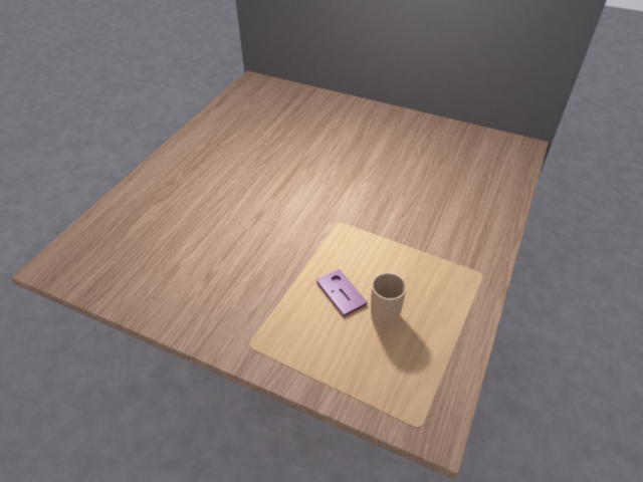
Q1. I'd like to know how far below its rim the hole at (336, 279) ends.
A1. 1.0 cm

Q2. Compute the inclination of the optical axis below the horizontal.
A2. 46°

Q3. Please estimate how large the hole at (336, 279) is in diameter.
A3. 2.2 cm

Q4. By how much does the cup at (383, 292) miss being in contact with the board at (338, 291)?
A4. 1.7 cm

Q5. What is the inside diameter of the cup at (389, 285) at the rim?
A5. 6.4 cm

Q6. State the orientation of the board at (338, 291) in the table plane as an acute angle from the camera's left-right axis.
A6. 58°

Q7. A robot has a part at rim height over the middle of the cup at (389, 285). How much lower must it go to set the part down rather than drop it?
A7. 9.9 cm

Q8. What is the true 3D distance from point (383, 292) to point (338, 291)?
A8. 10.5 cm

